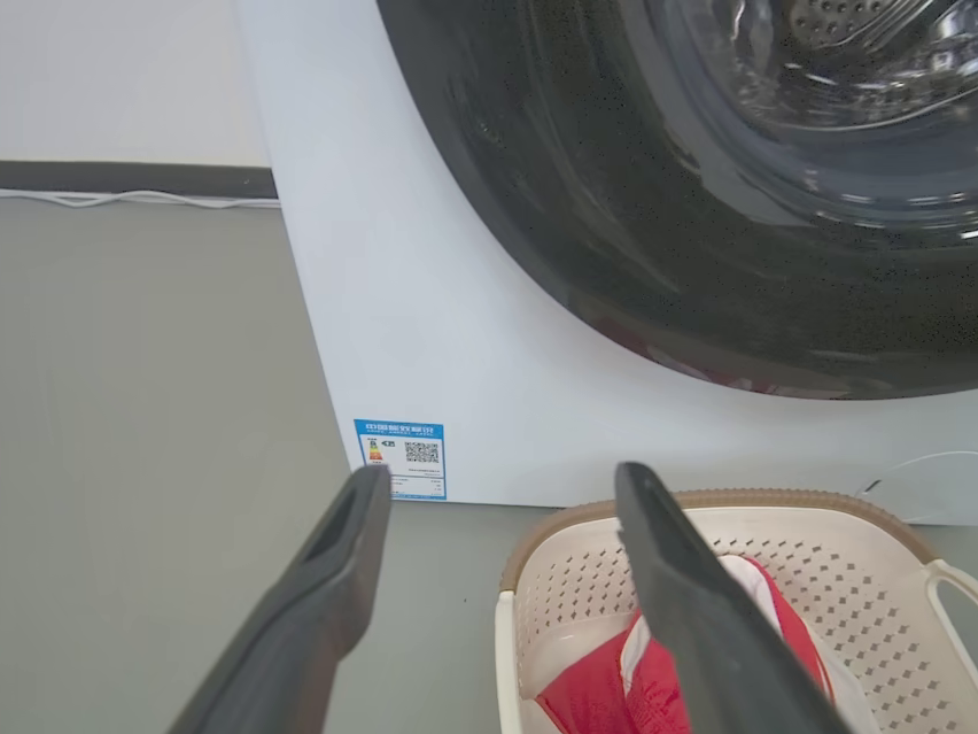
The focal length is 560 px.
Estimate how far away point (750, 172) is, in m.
0.26
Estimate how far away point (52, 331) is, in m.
0.66
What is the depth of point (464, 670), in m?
0.43
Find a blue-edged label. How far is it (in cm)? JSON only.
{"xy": [401, 446], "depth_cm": 44.1}
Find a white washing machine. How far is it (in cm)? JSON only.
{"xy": [783, 245], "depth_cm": 27.1}
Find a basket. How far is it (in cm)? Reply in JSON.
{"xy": [860, 572], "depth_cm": 39.2}
